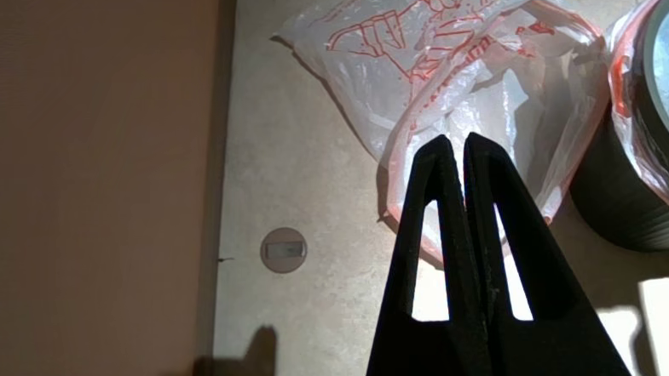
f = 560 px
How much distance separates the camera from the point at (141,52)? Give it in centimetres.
About 55 cm from the camera.
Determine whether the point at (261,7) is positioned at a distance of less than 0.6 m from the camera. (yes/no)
no
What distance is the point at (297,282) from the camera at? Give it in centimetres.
75 cm.
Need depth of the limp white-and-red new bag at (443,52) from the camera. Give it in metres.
That's 0.76 m.
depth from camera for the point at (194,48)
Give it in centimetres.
About 70 cm from the camera.
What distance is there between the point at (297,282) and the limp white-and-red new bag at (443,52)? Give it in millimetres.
That's roughly 368 mm.
